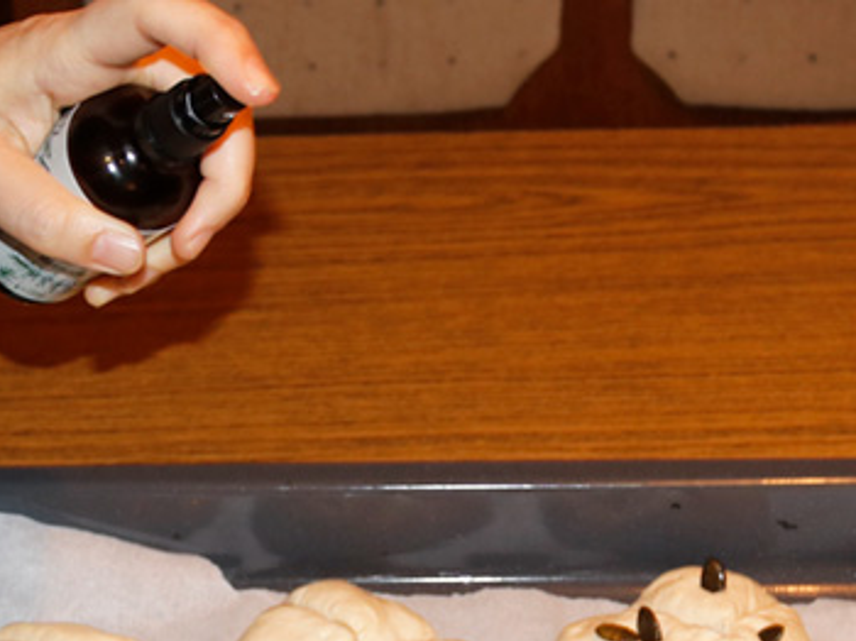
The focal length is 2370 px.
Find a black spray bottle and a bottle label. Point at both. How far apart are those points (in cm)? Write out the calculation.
Black spray bottle: at (116, 174), depth ≈ 77.0 cm
Bottle label: at (23, 258), depth ≈ 79.0 cm
Gap across the image ≈ 4.1 cm
Depth gap = 79.0 − 77.0 = 2.0 cm
Distance = √(gap across the image² + depth gap²) = √(4.1² + 2.0²) = 4.6 cm
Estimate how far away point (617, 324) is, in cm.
100.5
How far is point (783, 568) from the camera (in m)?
0.911
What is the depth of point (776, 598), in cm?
90.3
